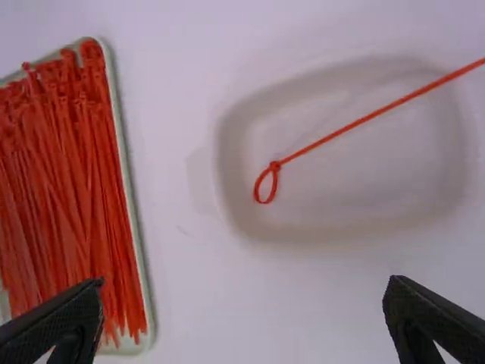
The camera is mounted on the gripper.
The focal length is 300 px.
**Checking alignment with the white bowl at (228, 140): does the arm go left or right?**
Left

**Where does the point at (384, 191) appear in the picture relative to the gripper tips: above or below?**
Above

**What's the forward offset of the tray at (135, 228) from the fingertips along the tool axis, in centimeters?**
~20.6 centimeters

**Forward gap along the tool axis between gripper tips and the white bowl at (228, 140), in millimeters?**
~214 millimeters

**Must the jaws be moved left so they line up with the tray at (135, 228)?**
Yes

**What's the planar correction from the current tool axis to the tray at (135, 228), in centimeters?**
12.3 centimeters left / 11.5 centimeters down

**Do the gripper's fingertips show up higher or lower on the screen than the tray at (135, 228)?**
Lower

